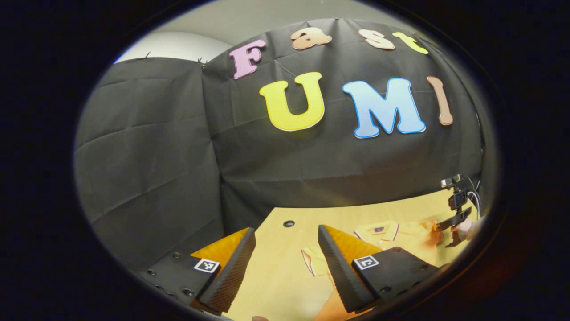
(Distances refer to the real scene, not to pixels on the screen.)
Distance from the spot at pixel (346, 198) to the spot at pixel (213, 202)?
approx 86.3 centimetres
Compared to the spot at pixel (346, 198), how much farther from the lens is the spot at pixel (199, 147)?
About 21.4 centimetres.
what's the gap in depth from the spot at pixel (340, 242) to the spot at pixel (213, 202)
78.8 centimetres, approximately.
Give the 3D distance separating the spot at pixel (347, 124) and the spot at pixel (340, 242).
It's about 67.9 centimetres.
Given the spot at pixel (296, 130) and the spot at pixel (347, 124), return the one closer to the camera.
The spot at pixel (347, 124).
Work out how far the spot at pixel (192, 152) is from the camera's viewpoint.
Roughly 84.8 centimetres.
